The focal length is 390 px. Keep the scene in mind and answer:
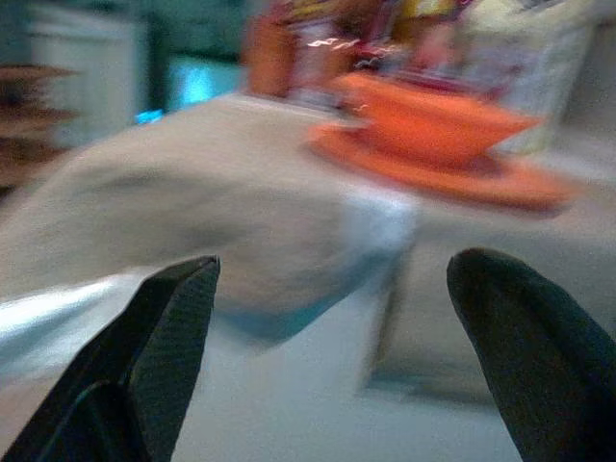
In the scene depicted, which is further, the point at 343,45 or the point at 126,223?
the point at 343,45

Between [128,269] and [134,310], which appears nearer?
[134,310]

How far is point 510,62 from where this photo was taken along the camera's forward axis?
550mm

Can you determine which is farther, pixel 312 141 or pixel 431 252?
pixel 312 141

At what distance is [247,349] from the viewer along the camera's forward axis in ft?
1.129

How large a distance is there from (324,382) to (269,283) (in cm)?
14.5

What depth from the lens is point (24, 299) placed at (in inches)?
9.27

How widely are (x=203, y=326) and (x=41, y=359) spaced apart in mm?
224

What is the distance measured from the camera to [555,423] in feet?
0.208

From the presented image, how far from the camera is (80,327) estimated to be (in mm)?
260

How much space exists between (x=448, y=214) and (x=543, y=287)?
0.646ft

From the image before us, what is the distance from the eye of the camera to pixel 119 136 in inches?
10.42

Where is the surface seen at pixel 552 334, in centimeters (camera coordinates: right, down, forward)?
(4.0, 1.7, 6.5)

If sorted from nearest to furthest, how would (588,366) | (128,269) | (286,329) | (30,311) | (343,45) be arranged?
(588,366)
(30,311)
(128,269)
(286,329)
(343,45)

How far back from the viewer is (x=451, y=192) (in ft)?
0.896

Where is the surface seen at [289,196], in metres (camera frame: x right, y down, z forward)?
(-0.014, -0.022, 0.247)

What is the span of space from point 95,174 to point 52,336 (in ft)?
0.356

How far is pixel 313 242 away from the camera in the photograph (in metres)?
0.260

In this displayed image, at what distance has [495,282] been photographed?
0.267ft

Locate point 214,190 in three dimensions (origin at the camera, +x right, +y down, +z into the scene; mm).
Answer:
(-60, -26, 244)

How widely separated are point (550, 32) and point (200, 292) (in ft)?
1.985

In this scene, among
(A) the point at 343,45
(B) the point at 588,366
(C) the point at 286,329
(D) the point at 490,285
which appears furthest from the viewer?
(A) the point at 343,45

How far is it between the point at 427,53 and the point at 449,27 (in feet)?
0.134
